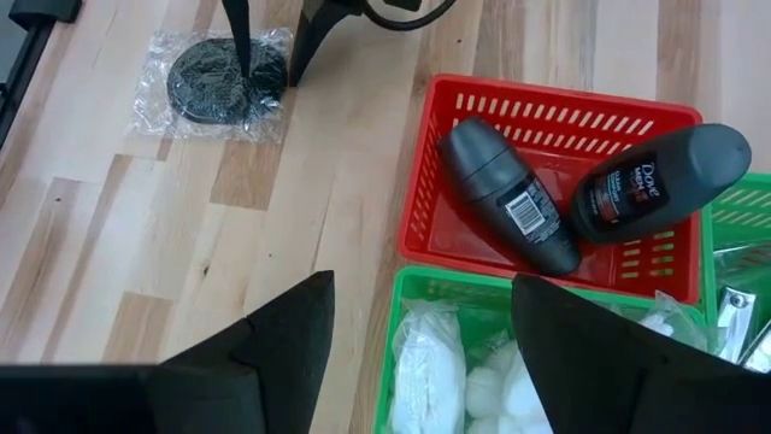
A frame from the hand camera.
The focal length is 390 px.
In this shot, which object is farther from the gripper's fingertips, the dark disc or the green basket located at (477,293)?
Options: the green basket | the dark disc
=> the dark disc
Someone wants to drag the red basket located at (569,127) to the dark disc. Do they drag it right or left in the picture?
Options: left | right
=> left
